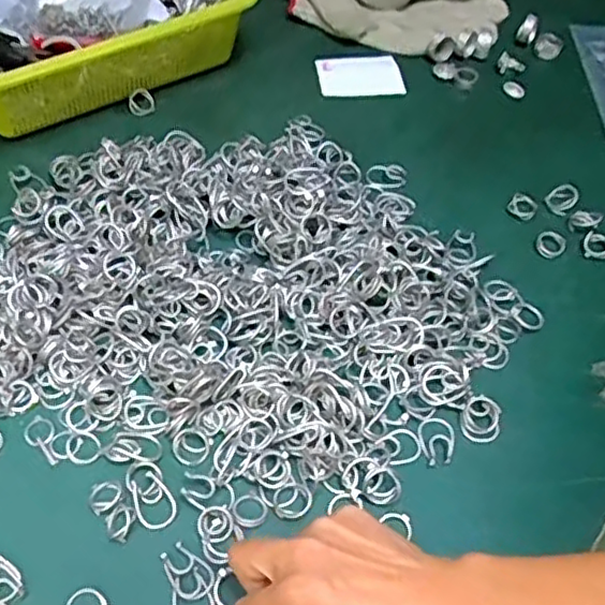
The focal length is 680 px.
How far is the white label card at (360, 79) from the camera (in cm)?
62.3
